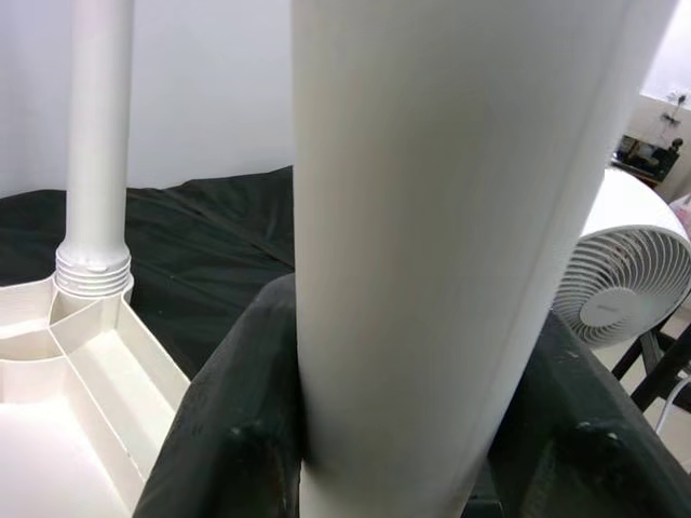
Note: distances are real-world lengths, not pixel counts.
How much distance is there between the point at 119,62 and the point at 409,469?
301 millimetres

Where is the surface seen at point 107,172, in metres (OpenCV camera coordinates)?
(-0.165, -0.056, 0.295)

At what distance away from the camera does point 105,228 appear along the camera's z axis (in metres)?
0.310

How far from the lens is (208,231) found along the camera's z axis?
54.6cm

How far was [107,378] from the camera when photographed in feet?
0.981

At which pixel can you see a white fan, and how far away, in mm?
(615, 292), 617 mm

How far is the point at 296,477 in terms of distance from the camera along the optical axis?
0.063 m

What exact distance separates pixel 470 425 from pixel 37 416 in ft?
1.015

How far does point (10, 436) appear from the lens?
0.849 ft

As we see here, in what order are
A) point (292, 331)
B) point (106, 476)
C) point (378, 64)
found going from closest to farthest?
point (378, 64) < point (292, 331) < point (106, 476)

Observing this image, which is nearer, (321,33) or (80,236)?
(321,33)

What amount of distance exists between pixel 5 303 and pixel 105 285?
2.65 inches

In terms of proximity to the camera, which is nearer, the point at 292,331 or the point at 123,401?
the point at 292,331

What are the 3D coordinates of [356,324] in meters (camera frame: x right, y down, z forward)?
(0.000, 0.008, 0.054)

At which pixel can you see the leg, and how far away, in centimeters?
(432, 239), 5.2 centimeters

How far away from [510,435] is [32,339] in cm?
33.9

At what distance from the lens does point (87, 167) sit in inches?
11.39

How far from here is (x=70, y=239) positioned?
31.1 cm

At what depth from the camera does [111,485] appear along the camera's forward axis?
258mm
